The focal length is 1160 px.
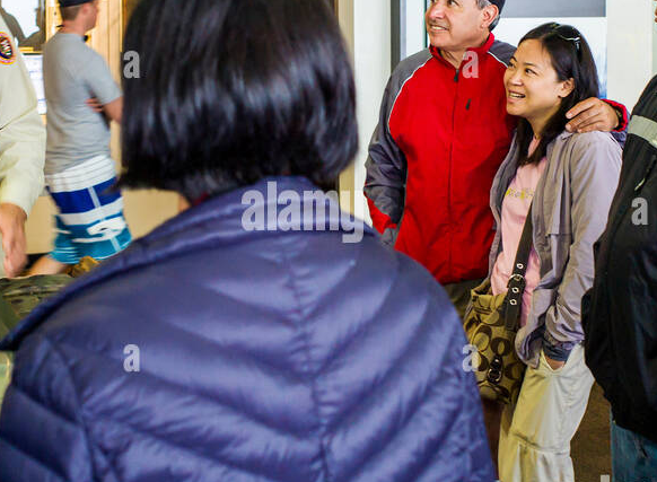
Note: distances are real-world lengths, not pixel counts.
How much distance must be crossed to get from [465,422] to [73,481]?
0.42m

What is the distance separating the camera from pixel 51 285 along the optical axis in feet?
7.52

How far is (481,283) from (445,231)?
0.22 meters

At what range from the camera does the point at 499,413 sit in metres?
3.60

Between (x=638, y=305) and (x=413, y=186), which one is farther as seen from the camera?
(x=413, y=186)

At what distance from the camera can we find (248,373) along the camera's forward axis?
1005mm

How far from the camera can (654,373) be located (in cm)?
219

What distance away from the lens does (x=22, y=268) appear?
105 inches

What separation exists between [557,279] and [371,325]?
2058 millimetres

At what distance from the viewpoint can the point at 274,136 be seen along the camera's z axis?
109 centimetres

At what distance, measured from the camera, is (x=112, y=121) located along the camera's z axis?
5.07 meters

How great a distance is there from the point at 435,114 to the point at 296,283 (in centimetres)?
266

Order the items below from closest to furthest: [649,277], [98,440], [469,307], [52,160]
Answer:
[98,440]
[649,277]
[469,307]
[52,160]

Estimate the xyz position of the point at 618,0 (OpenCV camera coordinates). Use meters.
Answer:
(1.42, -1.18, 5.75)

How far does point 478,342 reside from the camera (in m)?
3.29

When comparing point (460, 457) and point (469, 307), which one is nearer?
point (460, 457)

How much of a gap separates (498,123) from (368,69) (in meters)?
1.90

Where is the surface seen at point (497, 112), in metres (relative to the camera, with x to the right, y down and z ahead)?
(0.51, -0.39, 3.55)

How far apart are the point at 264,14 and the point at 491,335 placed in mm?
2262

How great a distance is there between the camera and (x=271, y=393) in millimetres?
1014

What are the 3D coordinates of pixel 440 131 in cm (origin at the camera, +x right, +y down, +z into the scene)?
(35, -34, 362)

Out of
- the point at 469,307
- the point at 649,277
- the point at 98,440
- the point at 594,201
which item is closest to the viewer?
the point at 98,440

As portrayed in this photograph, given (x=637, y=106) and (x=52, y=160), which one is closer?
(x=637, y=106)
